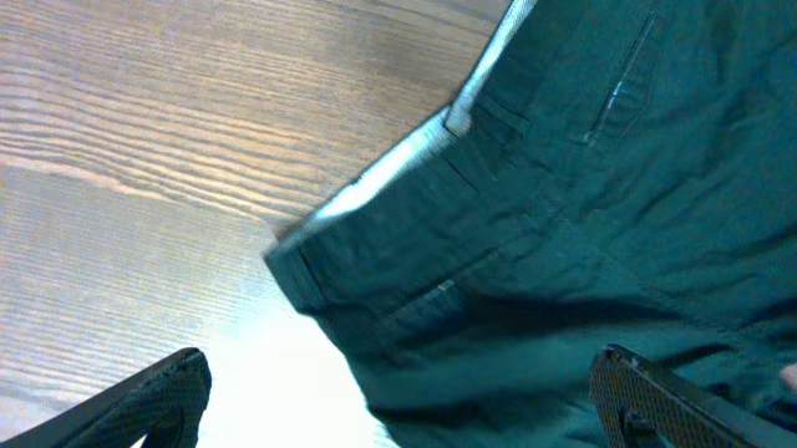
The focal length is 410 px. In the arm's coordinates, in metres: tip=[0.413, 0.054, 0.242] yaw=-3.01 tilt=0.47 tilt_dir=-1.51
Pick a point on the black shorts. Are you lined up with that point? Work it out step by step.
Black shorts: pixel (588, 230)
Spot straight below the gripper: (389, 268)
Gap right in the picture ≈ 0.171 m
Gap up in the picture ≈ 0.035 m
Picture right, in the arm's axes = (cos(yaw), sin(yaw)) = (cos(-3.01), sin(-3.01)) = (-0.991, -0.131)
Picture up, in the arm's axes = (-sin(yaw), cos(yaw)) = (0.131, -0.991)
Move = gap right × picture right + gap up × picture up = 0.171 × (-0.991, -0.131) + 0.035 × (0.131, -0.991) = (-0.165, -0.057) m
Goal = tip + move = (0.413, 0.054) + (-0.165, -0.057) = (0.248, -0.003) m
Distance to move = √((-0.165)² + (-0.057)²) = 0.175 m
Lined up (within 0.02 m)? 0.175 ≥ 0.02, so no
